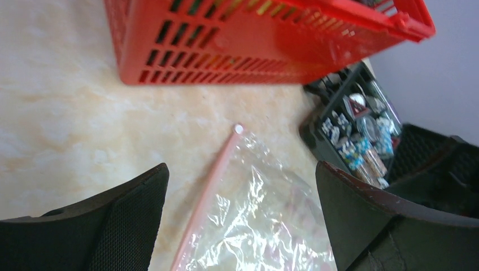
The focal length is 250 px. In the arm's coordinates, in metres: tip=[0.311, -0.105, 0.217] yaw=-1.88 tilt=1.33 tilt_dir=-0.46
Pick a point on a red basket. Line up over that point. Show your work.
Red basket: at (188, 42)
Going straight down, the gripper lands at: (156, 205)
Offset right in the image ≈ -0.024 m (as if seen from straight overhead; perspective puts the point's pixel right of the landing spot)
Offset up in the image ≈ 0.145 m
Image right, in the arm's axes = (cos(yaw), sin(yaw)) = (cos(-1.88), sin(-1.88)) = (-0.304, -0.953)
Image up, in the arm's axes = (-sin(yaw), cos(yaw)) = (0.953, -0.304)
Move = offset right × image right + offset up × image up = -0.024 × (-0.304, -0.953) + 0.145 × (0.953, -0.304) = (0.145, -0.021) m
Target = tip + move = (0.311, -0.105) + (0.145, -0.021) = (0.456, -0.126) m
Distance to move = √(0.145² + (-0.021)²) = 0.147 m
Already lined up (within 0.02 m)? 0.147 ≥ 0.02, so no
